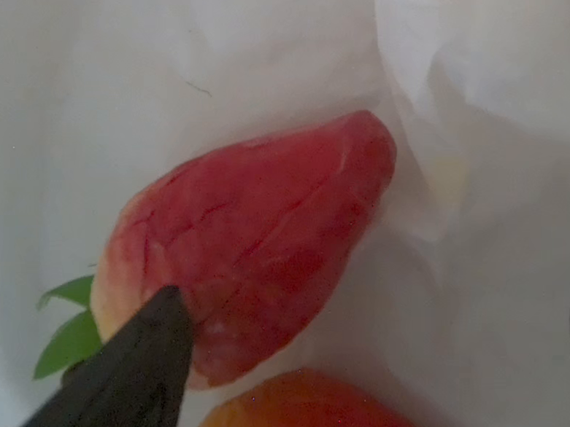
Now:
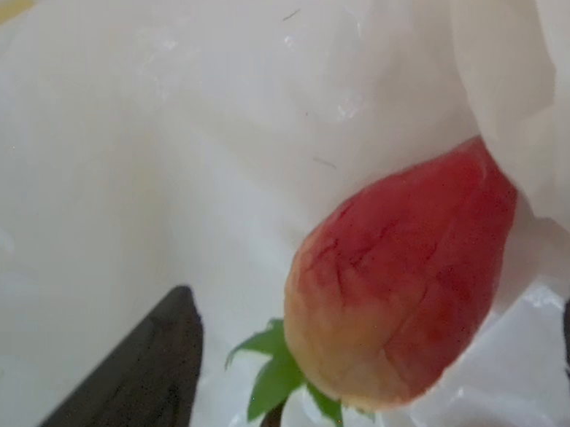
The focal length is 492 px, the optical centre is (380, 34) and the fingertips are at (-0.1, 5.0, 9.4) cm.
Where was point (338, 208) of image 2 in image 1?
[174, 170]
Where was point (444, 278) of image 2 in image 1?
[264, 275]
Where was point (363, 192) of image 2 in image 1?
[205, 157]
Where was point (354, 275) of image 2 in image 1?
[162, 256]
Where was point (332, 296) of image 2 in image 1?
[134, 274]
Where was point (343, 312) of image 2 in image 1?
[141, 294]
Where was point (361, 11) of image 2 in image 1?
out of view
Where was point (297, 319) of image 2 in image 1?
[101, 285]
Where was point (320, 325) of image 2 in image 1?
[116, 301]
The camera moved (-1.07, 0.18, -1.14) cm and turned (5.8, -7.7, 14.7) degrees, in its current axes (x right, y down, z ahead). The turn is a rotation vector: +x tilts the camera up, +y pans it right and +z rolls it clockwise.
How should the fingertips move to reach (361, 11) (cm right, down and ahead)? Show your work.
Same point in image 1: out of view, so can't triangulate
Depth by eye ≈ 18.7 cm
Right of the camera = (x − centre x) × depth / focal length = (361 − 380) × 18.7 / 492 = -0.7 cm
Down from the camera = (y − centre y) × depth / focal length = (11 − 34) × 18.7 / 492 = -0.9 cm
Offset = (right, down, depth) − fingertips = (-0.7, -0.9, 18.7) − (-0.1, 5.0, 9.4) = (-0.6, -5.9, 9.3) cm
Between the fingers? no
